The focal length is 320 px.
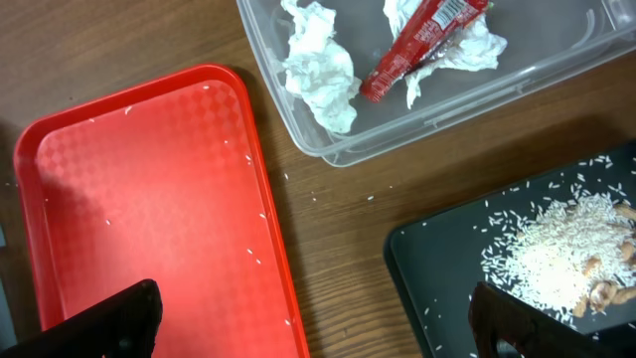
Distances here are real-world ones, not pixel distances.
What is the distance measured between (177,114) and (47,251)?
8.89 inches

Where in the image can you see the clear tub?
(556,69)

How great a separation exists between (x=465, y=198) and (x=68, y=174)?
0.45 m

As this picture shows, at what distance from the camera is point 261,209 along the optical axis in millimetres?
343

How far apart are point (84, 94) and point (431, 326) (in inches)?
18.39

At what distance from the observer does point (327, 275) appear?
330mm

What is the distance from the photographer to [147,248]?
0.36m

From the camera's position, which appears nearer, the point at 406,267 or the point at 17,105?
the point at 406,267

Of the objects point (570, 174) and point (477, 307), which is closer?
point (477, 307)

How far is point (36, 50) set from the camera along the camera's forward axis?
1.310 feet

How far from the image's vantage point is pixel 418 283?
12.39 inches

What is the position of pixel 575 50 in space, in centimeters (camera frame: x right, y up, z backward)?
(24.5, 12.0, -29.9)

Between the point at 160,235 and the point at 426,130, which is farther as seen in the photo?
the point at 160,235

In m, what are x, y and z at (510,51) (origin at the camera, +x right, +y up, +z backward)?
(0.190, 0.123, -0.311)

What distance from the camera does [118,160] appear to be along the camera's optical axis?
37.2 centimetres

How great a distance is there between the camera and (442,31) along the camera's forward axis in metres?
0.29

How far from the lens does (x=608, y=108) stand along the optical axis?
0.982 ft

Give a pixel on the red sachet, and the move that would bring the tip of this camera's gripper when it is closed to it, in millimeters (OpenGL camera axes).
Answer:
(417, 40), offset (95, 161, -200)

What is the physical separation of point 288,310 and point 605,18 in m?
0.41

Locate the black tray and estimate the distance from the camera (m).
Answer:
(448,268), 0.311 m
